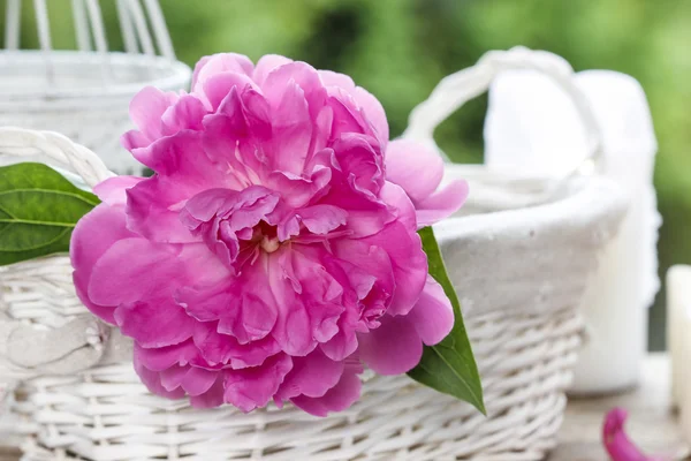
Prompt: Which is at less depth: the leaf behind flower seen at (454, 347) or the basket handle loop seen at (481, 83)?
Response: the leaf behind flower

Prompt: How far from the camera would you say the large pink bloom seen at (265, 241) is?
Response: 18.4 in

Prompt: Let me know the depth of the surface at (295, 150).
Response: 18.1 in

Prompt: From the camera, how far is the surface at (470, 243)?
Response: 20.9 in

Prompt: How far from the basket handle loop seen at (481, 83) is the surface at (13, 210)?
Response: 9.9 in

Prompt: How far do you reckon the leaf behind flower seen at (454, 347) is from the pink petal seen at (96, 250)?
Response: 5.2 in

